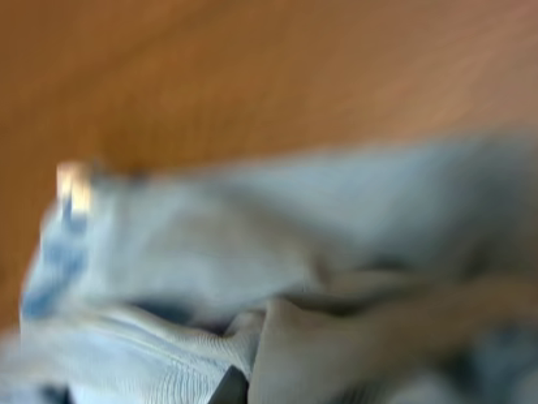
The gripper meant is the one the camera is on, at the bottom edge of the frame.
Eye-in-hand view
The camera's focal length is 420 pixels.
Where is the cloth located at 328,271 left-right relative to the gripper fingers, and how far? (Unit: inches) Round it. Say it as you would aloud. One inch right
